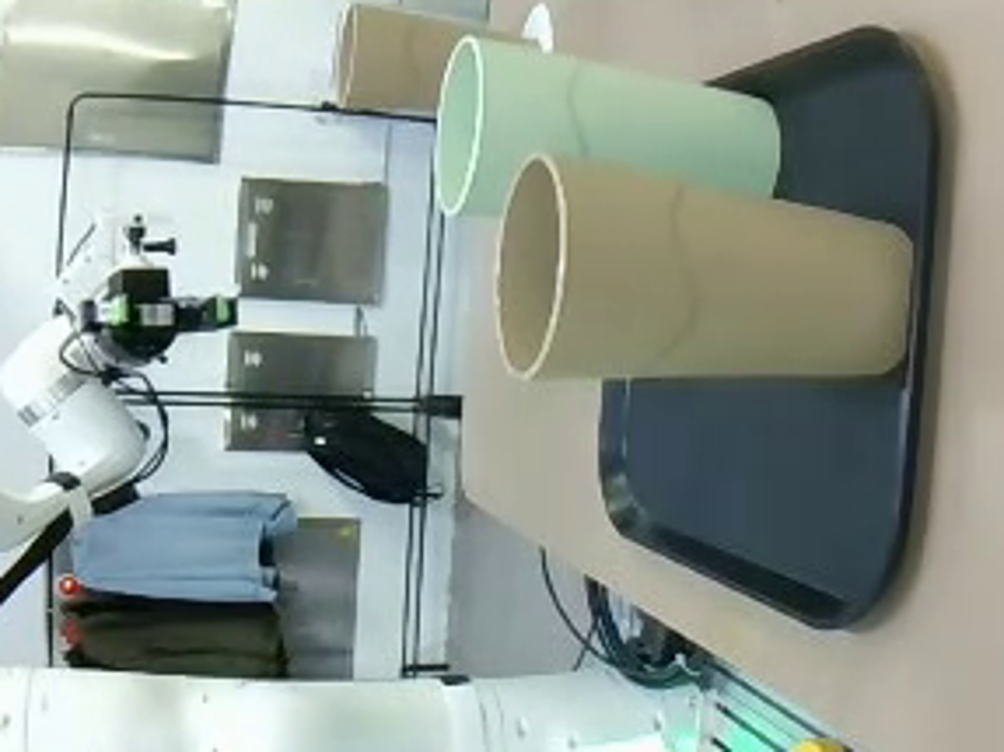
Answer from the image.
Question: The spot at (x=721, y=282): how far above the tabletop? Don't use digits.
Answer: ten centimetres

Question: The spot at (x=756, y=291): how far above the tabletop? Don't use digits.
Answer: eight centimetres

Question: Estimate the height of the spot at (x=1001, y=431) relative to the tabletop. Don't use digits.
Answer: zero centimetres

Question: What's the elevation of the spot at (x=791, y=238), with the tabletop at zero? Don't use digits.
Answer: seven centimetres

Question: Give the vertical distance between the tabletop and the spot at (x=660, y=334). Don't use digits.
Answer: twelve centimetres

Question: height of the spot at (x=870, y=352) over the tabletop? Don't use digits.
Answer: two centimetres

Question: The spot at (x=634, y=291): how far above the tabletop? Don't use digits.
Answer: thirteen centimetres

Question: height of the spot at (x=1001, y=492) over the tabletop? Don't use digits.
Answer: zero centimetres

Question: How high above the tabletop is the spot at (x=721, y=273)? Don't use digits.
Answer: ten centimetres

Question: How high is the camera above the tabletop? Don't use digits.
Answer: thirty centimetres

